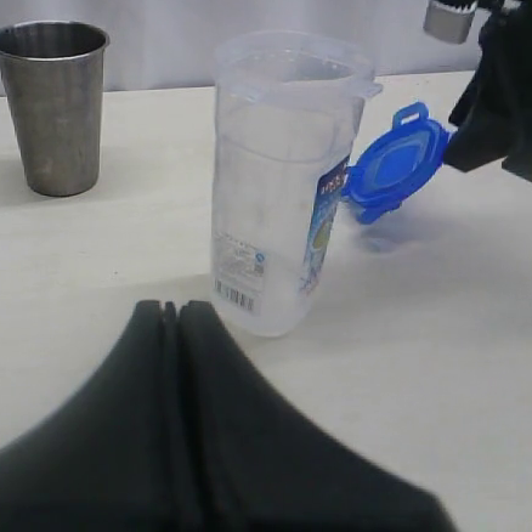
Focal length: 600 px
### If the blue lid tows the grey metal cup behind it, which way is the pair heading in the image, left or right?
right

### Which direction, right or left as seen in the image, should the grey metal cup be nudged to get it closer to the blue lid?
right

